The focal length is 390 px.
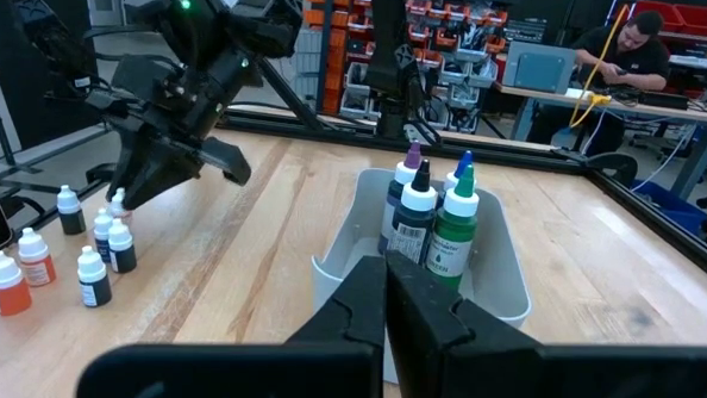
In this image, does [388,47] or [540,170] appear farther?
[540,170]

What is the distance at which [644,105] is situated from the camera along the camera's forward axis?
2.196m

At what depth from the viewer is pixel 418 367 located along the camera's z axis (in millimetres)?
73

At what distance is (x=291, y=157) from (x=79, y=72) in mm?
427

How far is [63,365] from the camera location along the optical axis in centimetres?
24.4

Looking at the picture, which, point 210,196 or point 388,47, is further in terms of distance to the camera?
point 388,47

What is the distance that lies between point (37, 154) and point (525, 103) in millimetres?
3054

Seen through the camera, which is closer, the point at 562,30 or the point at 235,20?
the point at 235,20

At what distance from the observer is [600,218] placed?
0.555 m

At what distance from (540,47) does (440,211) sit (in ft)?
6.934

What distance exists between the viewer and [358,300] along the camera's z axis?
0.242 ft

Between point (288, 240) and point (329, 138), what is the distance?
1.089 ft

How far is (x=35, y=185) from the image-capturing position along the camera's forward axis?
1.991 metres

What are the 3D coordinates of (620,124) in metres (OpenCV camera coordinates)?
(1.564, -0.436, 2.280)

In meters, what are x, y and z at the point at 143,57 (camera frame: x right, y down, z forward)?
(-0.184, -0.123, 0.332)

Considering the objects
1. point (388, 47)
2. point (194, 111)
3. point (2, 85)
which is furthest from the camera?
point (2, 85)

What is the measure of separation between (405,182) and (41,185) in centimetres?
238.8

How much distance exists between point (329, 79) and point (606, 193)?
2.111m

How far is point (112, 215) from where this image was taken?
361 millimetres

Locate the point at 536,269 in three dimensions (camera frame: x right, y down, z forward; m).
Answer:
(0.196, 0.076, 0.418)

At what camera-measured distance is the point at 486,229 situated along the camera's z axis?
1.216 feet

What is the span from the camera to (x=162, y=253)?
1.185 feet

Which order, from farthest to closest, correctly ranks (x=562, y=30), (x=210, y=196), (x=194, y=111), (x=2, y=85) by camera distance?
(x=562, y=30) > (x=2, y=85) > (x=210, y=196) > (x=194, y=111)
